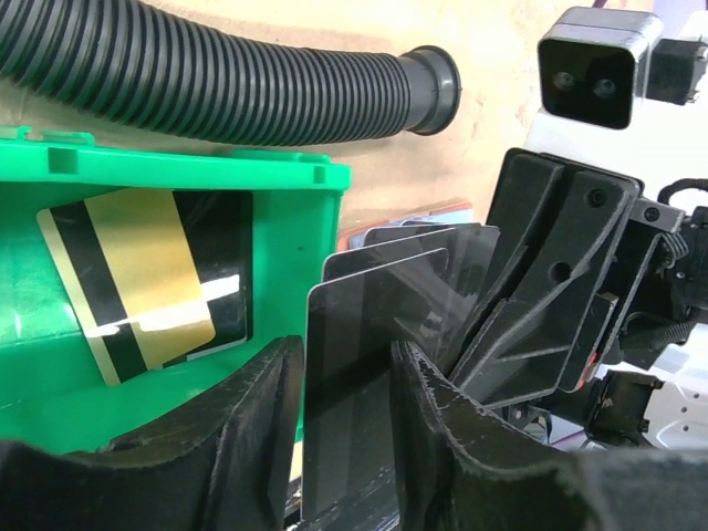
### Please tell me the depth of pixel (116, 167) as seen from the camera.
0.138 m

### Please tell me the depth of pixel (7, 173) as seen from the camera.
0.120 m

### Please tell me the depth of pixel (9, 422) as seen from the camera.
0.196 m

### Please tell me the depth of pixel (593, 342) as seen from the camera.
0.206 m

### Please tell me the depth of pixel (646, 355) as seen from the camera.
0.303 m

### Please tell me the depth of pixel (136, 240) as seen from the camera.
0.217 m

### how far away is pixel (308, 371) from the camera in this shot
0.129 m

